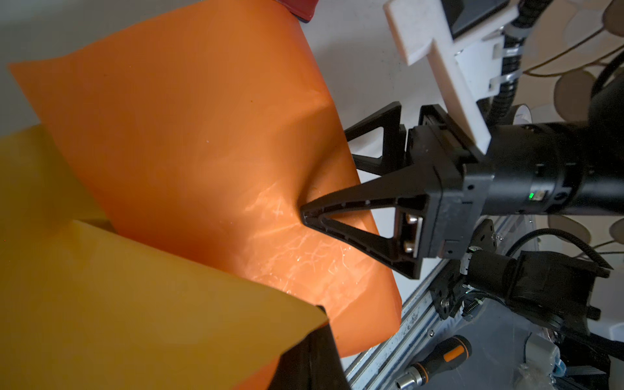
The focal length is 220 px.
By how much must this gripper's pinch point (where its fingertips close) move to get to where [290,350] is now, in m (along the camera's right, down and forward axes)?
(-0.006, -0.006, -0.026)

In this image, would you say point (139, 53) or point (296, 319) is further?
point (139, 53)

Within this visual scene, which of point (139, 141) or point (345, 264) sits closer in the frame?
point (139, 141)

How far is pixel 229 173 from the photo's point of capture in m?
0.120

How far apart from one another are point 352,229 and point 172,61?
0.130m

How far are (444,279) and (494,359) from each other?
31.4 cm

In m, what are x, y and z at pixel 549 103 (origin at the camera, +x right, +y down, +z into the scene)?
(0.488, -0.174, 0.443)

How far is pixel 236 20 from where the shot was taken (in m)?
0.113

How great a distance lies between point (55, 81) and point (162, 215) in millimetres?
68

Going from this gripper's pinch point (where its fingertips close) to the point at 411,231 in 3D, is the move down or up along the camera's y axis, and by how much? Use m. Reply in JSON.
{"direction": "up", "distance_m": 0.032}

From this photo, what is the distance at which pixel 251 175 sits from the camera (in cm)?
12.5

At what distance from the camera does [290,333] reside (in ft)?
0.256

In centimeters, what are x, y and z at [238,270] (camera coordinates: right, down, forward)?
(-4.4, 4.3, 13.2)

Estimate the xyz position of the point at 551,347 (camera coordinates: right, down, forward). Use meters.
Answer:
(0.603, 0.359, 0.544)

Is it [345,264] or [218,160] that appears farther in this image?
[345,264]

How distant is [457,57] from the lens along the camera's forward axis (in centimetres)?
11.2

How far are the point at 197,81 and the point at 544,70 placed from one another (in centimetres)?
63.4

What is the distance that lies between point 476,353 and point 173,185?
60.4cm

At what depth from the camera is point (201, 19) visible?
0.107 metres

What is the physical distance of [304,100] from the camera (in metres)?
0.135

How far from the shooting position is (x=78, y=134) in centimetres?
9.8

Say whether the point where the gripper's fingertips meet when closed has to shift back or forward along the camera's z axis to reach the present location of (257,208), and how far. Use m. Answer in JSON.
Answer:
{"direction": "forward", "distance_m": 0.034}

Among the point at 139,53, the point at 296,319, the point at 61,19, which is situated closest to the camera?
the point at 296,319

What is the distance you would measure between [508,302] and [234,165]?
0.413m

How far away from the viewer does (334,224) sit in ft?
0.461

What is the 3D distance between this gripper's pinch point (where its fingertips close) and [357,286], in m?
0.089

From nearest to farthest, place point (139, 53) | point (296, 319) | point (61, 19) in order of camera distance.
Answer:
point (296, 319), point (139, 53), point (61, 19)
